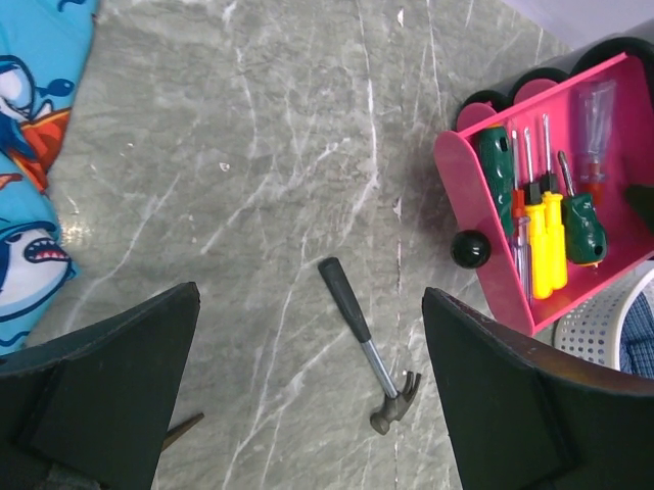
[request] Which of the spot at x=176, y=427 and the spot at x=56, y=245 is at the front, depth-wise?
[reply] the spot at x=56, y=245
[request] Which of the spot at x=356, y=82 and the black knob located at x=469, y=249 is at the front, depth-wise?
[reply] the black knob located at x=469, y=249
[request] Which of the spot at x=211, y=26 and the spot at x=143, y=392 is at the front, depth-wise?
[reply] the spot at x=143, y=392
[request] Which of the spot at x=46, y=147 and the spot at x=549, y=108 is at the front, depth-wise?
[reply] the spot at x=46, y=147
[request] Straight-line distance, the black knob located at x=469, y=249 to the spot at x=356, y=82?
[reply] 7.4 inches
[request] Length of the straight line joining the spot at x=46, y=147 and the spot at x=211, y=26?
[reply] 5.8 inches
